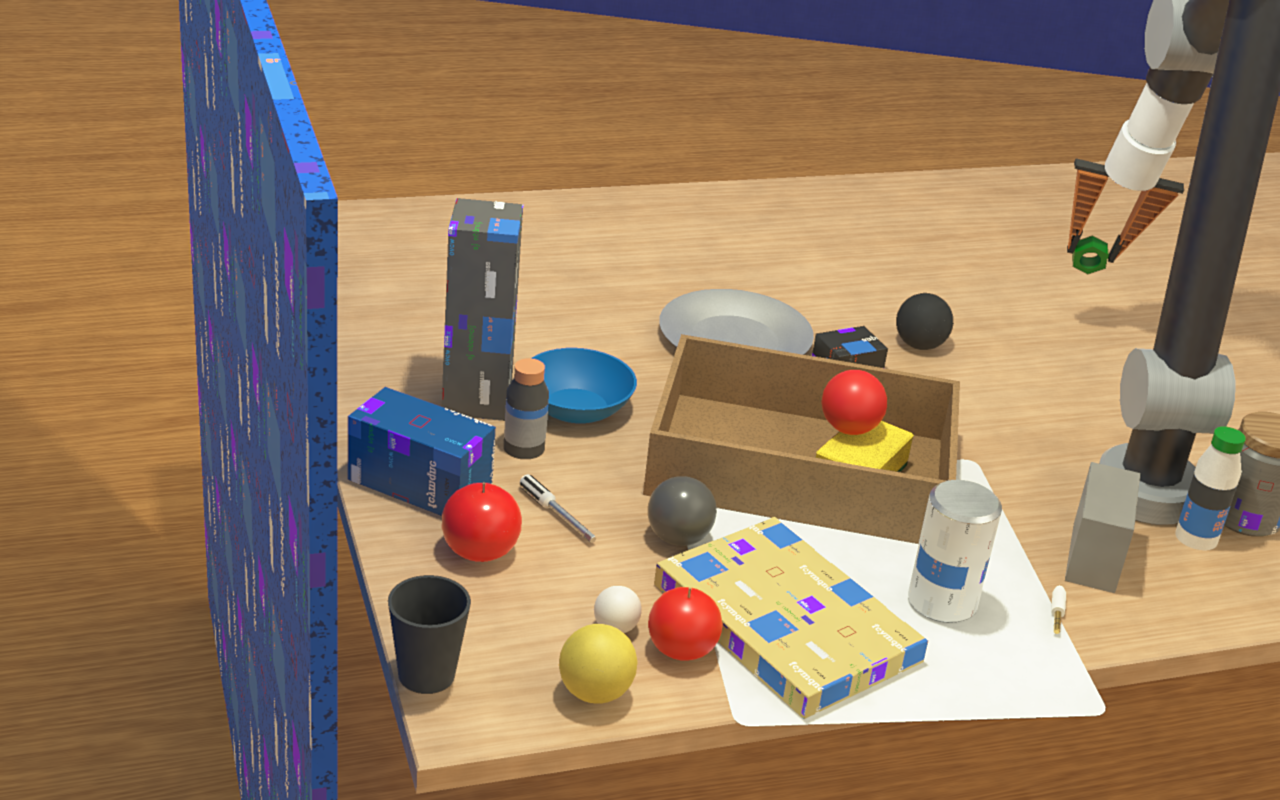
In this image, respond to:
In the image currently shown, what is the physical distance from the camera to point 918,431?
189.5 cm

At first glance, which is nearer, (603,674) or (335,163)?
(603,674)

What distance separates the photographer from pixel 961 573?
5.253 ft

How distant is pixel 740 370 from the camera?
1.895 metres

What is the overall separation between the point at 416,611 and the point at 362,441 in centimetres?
25.7

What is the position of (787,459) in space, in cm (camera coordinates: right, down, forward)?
(14.3, 5.8, 171.3)

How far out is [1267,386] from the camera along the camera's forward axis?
2.066 metres

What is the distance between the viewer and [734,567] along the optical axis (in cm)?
163.5

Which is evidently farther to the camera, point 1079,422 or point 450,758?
point 1079,422

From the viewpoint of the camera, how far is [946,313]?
6.655ft

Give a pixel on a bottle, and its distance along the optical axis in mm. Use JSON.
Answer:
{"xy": [526, 411], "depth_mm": 1766}

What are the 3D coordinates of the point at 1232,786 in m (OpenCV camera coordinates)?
(0.810, 0.528, 2.408)

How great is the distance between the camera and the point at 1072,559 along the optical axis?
66.67 inches

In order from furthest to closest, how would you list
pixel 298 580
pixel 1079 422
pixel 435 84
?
pixel 435 84 → pixel 1079 422 → pixel 298 580

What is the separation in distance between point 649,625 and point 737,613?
0.281ft

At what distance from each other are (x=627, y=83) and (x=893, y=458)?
266.6 centimetres

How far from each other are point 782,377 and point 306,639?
0.725m

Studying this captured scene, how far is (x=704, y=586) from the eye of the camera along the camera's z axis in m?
1.607

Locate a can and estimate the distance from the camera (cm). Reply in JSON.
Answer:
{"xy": [954, 550], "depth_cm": 158.9}
